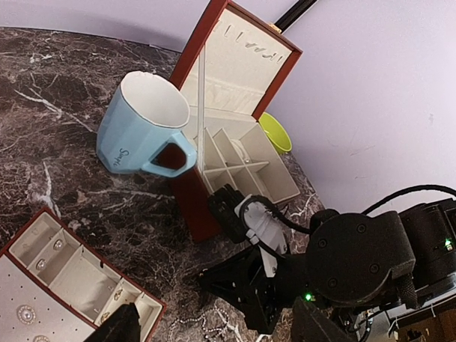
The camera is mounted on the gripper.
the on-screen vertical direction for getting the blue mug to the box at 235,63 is up
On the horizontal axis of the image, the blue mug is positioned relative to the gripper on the left.
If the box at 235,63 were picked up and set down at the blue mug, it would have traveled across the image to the left.
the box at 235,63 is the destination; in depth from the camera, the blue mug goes farther
